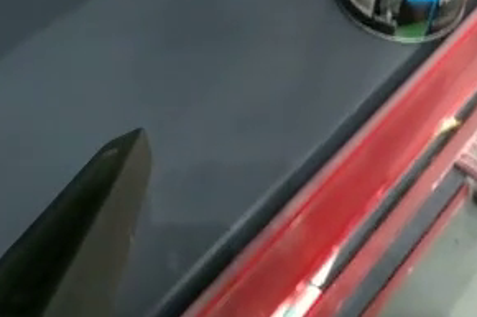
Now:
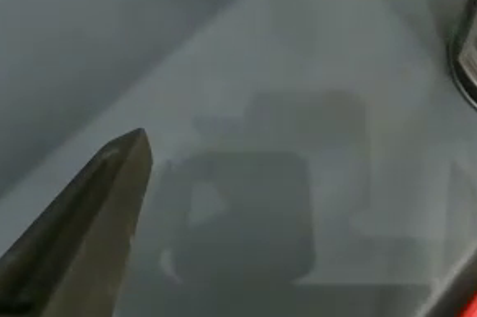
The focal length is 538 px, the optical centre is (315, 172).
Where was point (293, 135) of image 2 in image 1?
[214, 36]
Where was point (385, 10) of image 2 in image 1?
out of view
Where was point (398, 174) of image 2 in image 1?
[294, 64]
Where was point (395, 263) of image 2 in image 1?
[290, 122]
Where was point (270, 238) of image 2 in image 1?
[194, 104]
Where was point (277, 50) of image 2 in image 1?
out of view
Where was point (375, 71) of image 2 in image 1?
out of view
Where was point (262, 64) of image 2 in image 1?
out of view
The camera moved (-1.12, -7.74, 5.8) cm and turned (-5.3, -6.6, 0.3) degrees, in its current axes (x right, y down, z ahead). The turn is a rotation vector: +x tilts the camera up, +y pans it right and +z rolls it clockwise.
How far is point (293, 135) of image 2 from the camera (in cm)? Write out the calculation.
Match in image 1: (214, 36)
Lens distortion: small
Corrected for the turn = (214, 36) rotated by (5.3, 6.6, -0.3) degrees = (274, -16)
Shift in y = -16 - 135 = -151 px
Pixels from centre = -16 - 172 = -188 px
Depth = (focal length * move down - pixels from centre * move ahead) / shift = (538 * (-7.74) - (-188) * 5.8) / (-151) = (-4164.12 - (-1090.4)) / (-151) = -3073.72 / (-151) = 20.4 cm
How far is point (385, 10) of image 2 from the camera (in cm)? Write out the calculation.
Match in image 1: out of view, so can't triangulate
Depth: about 22.3 cm
